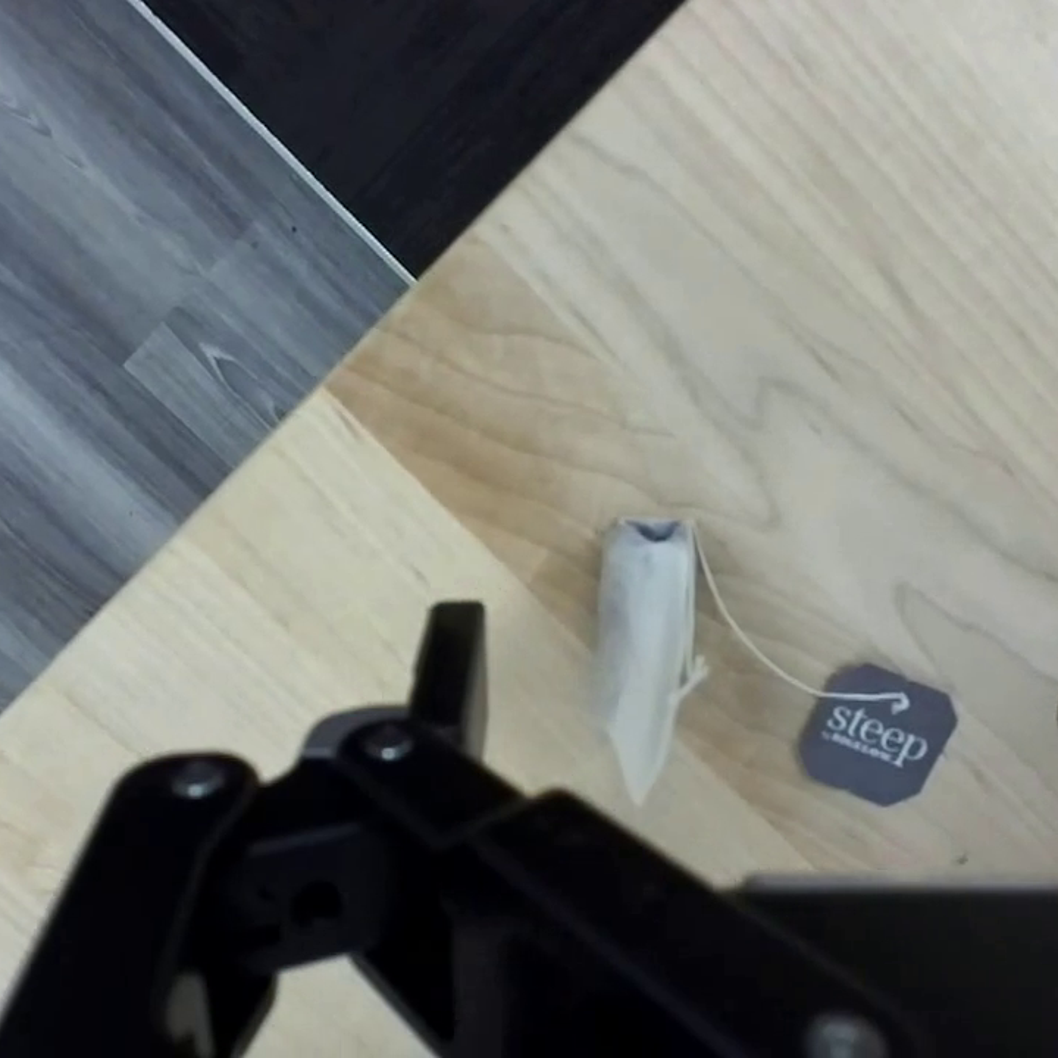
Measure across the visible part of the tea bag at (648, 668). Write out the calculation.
Actual span ≈ 5.6 cm
Endpoints: (638, 804), (660, 521)
Apparent span = √((660 − 638)² + (804 − 521)²) = 284 px
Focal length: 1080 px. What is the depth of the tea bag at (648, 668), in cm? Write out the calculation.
Distance = focal length × actual span / apparent span = 1080 × 5.6 / 284 = 21.3 cm
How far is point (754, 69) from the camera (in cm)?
19.8
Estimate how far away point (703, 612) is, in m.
0.220
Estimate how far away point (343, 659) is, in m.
0.224
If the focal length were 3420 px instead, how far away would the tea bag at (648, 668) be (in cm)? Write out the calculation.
Distance = focal length × actual span / apparent span = 3420 × 5.6 / 284 = 67.4 cm
